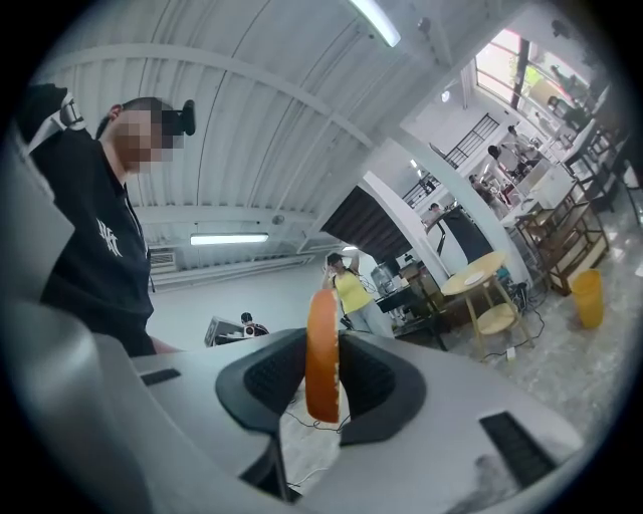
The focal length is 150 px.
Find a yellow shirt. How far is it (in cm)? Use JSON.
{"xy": [354, 297], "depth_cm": 139.3}
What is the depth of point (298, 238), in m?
2.940
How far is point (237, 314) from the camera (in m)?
2.344
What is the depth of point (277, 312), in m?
2.767
